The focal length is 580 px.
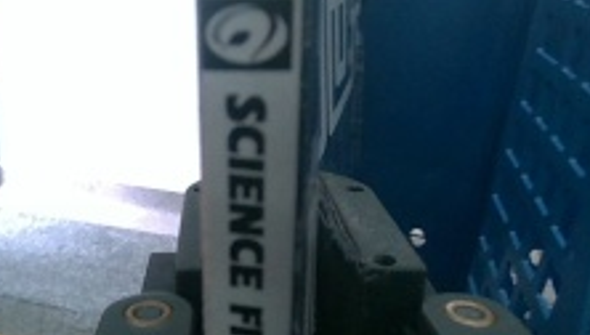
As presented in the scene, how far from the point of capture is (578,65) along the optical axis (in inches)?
6.69

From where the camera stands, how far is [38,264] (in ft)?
4.683

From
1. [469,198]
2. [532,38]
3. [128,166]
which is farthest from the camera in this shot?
[128,166]

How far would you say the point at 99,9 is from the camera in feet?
5.315

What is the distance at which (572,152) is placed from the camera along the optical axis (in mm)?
162

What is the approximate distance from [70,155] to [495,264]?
5.847 ft

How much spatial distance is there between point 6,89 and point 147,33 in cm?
51.7

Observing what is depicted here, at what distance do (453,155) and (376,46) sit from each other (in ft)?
0.178

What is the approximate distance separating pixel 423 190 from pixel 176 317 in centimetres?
18.9

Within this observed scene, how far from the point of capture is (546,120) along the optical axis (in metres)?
0.188

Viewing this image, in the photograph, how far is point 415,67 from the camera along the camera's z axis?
0.748 ft

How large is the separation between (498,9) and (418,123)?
0.162 feet

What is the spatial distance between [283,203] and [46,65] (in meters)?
1.837

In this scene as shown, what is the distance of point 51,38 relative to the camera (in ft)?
5.455

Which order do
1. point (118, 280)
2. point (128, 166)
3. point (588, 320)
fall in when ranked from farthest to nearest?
point (128, 166) > point (118, 280) > point (588, 320)

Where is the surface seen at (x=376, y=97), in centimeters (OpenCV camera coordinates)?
(3.1, -2.7, 23.3)

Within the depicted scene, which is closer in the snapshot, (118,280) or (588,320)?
(588,320)

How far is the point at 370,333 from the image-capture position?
0.253 feet

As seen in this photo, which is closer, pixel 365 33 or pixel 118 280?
pixel 365 33

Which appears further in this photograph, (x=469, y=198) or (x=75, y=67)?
(x=75, y=67)

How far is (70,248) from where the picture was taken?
1517 mm

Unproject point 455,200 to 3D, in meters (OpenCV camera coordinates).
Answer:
(0.065, 0.014, 0.247)

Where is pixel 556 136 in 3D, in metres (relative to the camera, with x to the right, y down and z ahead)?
(0.074, -0.009, 0.176)
